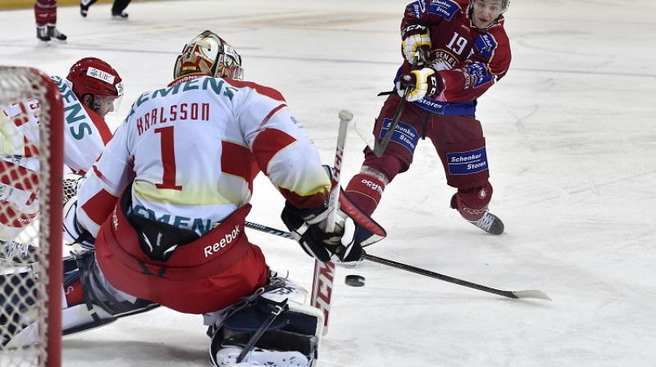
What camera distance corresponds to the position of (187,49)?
4.59 m

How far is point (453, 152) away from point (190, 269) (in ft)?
9.41

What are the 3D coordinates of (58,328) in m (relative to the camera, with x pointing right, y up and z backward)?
(-0.50, -0.27, -3.40)

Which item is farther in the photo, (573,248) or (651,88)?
(651,88)

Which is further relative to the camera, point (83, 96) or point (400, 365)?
point (83, 96)

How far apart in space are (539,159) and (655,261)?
3.05 m

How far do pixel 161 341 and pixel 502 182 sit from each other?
4.24 metres

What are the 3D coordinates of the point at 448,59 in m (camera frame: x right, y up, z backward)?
(0.45, 0.46, -6.83)

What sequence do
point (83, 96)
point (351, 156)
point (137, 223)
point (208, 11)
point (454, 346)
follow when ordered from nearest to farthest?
point (137, 223), point (454, 346), point (83, 96), point (351, 156), point (208, 11)

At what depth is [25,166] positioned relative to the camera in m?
5.30

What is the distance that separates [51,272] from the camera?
3311mm

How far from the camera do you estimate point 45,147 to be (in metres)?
3.23

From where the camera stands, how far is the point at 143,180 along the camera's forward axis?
415 centimetres

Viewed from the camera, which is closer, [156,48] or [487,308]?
[487,308]

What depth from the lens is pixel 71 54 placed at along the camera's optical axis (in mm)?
15102

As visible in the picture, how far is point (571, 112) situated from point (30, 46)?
577 centimetres

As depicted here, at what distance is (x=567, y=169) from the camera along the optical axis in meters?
9.23

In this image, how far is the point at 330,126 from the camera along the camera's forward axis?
1066 cm

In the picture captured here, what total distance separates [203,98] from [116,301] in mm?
616

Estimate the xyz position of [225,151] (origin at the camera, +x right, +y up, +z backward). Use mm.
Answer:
(-226, 72, -4094)

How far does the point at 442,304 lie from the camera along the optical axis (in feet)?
18.5

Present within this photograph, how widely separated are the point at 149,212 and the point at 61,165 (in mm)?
900

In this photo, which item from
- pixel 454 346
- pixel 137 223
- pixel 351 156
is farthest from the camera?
pixel 351 156
